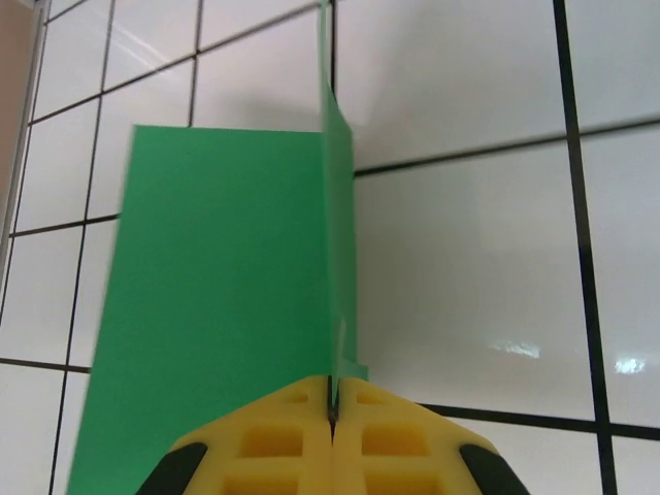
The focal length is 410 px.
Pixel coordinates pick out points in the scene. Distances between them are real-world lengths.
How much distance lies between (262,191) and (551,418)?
5.39 inches

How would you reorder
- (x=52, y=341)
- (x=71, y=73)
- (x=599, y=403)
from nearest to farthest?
1. (x=599, y=403)
2. (x=52, y=341)
3. (x=71, y=73)

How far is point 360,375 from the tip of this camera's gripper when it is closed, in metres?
0.071

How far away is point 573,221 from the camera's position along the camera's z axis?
143mm

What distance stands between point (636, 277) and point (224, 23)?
254 mm

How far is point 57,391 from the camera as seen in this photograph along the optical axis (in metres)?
0.273

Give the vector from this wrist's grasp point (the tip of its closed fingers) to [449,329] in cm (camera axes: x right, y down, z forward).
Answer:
(4.5, -0.3, 6.4)

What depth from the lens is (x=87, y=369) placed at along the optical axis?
261 mm

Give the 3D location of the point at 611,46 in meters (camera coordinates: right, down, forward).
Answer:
(0.103, -0.074, 0.146)

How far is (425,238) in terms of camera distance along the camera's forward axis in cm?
16.8

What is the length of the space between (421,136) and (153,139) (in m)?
0.118

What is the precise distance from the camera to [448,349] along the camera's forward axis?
15.6 cm

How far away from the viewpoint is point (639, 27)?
0.143 meters

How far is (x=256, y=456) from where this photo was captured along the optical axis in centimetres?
7.1

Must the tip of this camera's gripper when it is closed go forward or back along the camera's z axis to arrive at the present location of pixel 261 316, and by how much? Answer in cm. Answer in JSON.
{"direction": "forward", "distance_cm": 6.5}

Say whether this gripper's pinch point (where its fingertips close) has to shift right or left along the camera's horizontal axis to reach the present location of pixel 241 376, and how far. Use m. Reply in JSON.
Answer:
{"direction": "left", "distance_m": 0.034}

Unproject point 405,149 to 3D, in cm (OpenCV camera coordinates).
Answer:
(3.4, -4.4, 17.9)

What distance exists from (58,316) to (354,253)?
0.772ft

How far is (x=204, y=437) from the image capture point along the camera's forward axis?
65 millimetres

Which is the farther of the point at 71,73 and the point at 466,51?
the point at 71,73

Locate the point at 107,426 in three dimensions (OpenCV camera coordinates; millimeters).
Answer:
(-80, 64, 147)

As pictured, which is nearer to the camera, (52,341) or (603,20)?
(603,20)

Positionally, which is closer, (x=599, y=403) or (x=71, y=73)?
(x=599, y=403)

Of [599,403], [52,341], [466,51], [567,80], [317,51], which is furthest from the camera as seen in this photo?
[52,341]

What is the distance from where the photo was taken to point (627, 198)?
136 mm

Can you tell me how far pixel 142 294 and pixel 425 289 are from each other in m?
0.113

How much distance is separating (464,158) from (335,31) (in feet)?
0.330
